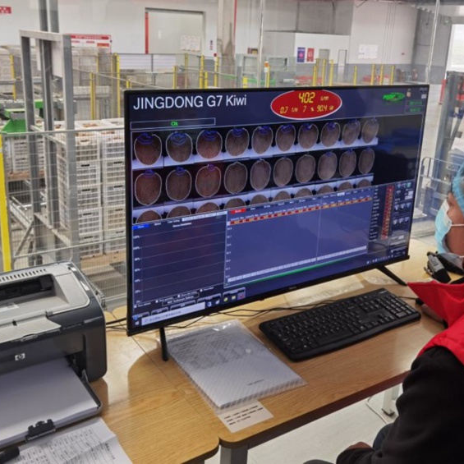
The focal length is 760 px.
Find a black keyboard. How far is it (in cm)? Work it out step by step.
Location: (337, 323)
Opposite edges: (272, 340), (411, 307)
Apparent span = sqrt((411 - 272)^2 + (340 - 307)^2) = 143 px
Actual span ≈ 32.6 cm
Depth = focal length * actual span / apparent span = 760 * 32.6 / 143 = 173.3 cm
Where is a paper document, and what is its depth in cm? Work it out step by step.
Location: (230, 364)
Opposite edges: (169, 342), (299, 385)
Apparent span = sqrt((299 - 169)^2 + (385 - 342)^2) = 137 px
Actual span ≈ 28.2 cm
Depth = focal length * actual span / apparent span = 760 * 28.2 / 137 = 156.4 cm
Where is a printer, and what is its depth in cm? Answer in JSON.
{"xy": [2, 343], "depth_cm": 135.2}
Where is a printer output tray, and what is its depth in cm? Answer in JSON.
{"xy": [22, 406], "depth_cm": 137.8}
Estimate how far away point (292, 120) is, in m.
1.650
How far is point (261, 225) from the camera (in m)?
1.651
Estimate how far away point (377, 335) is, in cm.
173.0
